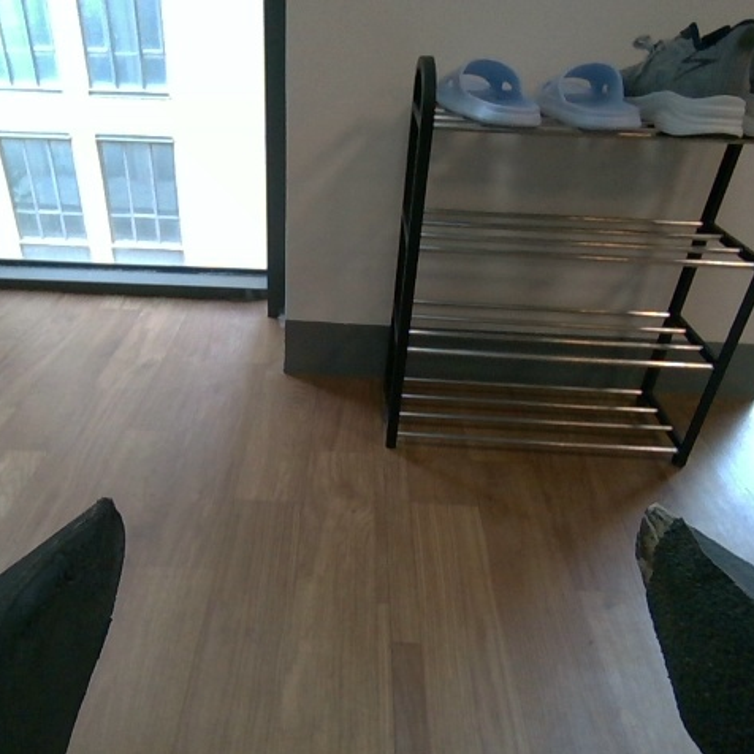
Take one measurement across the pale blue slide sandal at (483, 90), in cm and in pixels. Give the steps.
Physical size: about 10.8 cm
Endpoints: (437, 87), (521, 94)
Size in pixels = sqrt((521 - 437)^2 + (94 - 87)^2) = 84 px
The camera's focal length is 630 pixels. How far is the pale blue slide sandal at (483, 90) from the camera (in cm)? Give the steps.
Distance = focal length * physical size / size in pixels = 630 * 10.8 / 84 = 81.0 cm
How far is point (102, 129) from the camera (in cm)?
151.2
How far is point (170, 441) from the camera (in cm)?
105.2
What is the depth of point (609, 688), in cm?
69.1
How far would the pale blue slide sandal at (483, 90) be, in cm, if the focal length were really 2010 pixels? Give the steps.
Distance = focal length * physical size / size in pixels = 2010 * 10.8 / 84 = 258.4 cm
